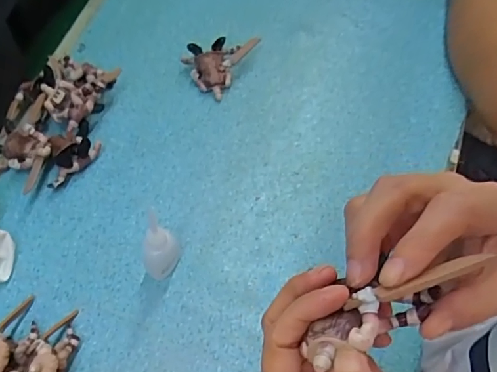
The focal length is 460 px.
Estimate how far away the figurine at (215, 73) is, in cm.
49.0
